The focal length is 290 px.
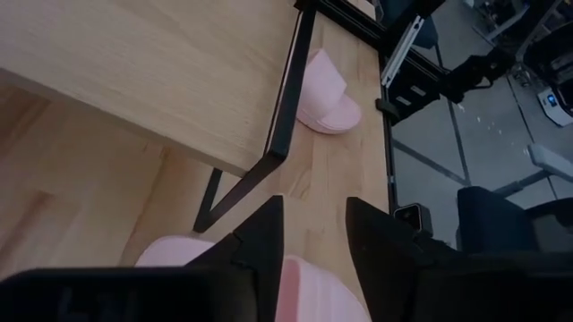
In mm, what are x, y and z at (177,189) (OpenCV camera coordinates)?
(-117, 27, 305)

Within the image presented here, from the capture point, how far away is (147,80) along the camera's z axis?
0.172 meters

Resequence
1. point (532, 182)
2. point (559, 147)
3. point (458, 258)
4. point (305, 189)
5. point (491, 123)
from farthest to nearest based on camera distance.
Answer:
point (559, 147), point (491, 123), point (532, 182), point (305, 189), point (458, 258)

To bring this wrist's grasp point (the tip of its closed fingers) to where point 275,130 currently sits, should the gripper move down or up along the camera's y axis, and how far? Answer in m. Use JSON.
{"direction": "up", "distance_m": 0.038}

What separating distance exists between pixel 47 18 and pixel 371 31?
2.074 feet

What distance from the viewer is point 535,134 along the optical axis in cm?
384.1

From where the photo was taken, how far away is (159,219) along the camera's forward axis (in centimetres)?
28.4

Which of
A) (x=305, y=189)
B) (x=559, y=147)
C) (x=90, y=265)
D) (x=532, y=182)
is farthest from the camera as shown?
(x=559, y=147)

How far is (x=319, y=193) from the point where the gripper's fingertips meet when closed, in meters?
0.298

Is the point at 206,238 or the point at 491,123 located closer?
the point at 206,238

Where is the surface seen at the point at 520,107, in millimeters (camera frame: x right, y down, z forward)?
(3235, -780, 3997)

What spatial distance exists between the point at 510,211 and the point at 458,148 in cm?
143.0

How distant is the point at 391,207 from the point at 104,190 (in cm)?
39.4

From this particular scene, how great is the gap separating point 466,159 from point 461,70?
2142 mm

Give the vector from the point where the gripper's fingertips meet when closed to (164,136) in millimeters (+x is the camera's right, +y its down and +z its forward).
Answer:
(-80, -34, 54)

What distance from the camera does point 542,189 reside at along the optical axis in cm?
272.4

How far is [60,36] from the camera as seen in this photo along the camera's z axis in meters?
0.156

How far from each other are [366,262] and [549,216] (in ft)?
5.499

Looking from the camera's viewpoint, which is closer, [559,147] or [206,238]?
[206,238]

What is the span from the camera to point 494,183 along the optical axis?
2628 millimetres

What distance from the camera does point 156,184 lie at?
0.296 metres

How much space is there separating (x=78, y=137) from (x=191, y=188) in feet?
0.380

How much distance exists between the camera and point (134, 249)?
0.263m

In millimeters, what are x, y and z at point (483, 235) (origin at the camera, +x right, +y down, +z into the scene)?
(745, 276, 1099)

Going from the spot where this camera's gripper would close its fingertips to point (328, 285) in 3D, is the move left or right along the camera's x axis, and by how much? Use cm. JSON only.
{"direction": "right", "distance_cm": 3.0}

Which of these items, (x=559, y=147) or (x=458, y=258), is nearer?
(x=458, y=258)

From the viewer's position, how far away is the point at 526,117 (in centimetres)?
395.6
